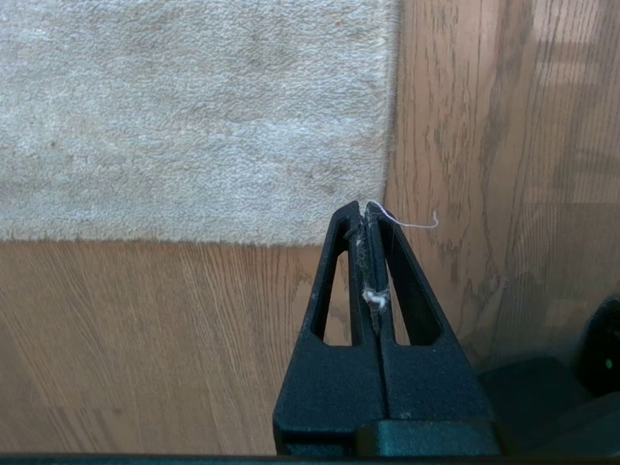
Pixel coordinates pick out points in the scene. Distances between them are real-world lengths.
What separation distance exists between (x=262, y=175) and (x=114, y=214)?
0.586 feet

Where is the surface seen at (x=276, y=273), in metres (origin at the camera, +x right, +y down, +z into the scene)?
(-0.039, 0.050, 0.502)

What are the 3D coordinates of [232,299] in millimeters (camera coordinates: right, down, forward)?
(-95, 84, 523)

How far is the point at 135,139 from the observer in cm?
43.3

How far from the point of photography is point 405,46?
0.383 m

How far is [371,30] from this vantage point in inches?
14.61

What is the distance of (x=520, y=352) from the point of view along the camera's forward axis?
52.5 cm

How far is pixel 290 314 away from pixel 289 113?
0.250 metres

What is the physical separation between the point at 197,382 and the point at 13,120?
38.9cm

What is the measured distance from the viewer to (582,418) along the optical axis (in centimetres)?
32.5

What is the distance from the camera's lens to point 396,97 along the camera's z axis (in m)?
0.404

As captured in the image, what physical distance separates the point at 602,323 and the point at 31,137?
656mm

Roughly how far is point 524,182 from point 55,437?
77.5cm

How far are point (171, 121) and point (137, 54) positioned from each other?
0.065 metres

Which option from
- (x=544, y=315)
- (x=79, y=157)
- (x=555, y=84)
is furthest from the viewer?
(x=544, y=315)

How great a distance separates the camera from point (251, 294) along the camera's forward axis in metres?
0.518

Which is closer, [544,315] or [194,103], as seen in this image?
[194,103]

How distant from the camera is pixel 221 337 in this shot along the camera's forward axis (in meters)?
0.553

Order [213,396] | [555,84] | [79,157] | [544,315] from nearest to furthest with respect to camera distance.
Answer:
[555,84]
[79,157]
[544,315]
[213,396]

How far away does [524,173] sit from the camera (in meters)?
0.424

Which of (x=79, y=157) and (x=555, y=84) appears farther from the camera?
(x=79, y=157)

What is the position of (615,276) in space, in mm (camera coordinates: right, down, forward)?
(355, 51, 466)

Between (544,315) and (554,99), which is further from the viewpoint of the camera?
(544,315)
